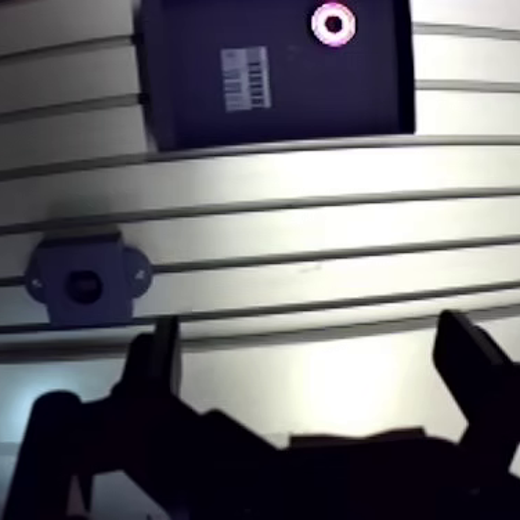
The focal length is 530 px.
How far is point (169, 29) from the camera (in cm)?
39.0
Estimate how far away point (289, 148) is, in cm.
43.8
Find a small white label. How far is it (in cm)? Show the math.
Location: (244, 62)
Edge pixels: (222, 80), (268, 76)
Apparent size = √((268 - 222)² + (80 - 76)²) = 46 px
Real size ≈ 3.7 cm
Depth = focal length · real size / apparent size = 530 · 3.7 / 46 = 42.6 cm
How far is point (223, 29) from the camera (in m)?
0.39
